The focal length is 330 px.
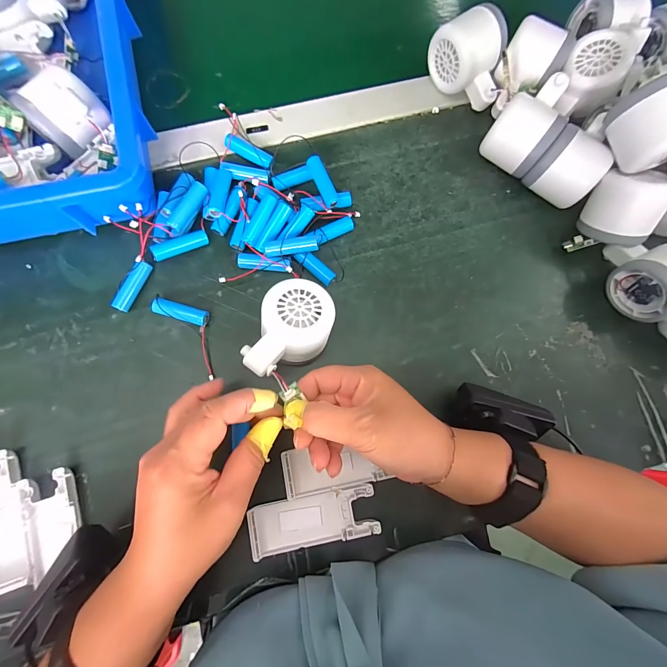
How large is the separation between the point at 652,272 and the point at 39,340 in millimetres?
547

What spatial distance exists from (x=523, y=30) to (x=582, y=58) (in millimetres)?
62

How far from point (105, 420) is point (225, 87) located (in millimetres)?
360

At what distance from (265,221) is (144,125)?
0.461 feet

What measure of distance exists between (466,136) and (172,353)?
1.237ft

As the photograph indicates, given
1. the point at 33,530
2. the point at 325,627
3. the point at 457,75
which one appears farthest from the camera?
the point at 457,75

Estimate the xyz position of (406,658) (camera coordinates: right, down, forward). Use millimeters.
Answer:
(44, 198, 201)

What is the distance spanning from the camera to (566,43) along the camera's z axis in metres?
0.309

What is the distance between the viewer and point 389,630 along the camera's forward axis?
8.52 inches

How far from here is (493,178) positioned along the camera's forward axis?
35.1 cm

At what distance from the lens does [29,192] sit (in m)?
0.248

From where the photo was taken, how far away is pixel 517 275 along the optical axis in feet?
1.092

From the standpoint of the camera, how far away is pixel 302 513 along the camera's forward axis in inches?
11.19

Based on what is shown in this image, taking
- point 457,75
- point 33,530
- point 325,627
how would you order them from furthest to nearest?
point 457,75 > point 33,530 > point 325,627

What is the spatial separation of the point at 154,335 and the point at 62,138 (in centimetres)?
18.7

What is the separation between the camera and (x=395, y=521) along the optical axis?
28.9 cm

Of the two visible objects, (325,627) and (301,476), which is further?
(301,476)

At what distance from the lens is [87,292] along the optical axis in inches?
12.40

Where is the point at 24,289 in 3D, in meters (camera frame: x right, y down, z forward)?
(-0.287, -0.041, 0.308)

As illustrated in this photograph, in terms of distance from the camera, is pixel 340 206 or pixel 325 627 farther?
pixel 340 206

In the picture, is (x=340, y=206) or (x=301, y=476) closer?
(x=301, y=476)

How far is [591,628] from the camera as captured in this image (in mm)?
185

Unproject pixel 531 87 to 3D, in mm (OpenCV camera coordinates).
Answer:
(196, -244, 328)
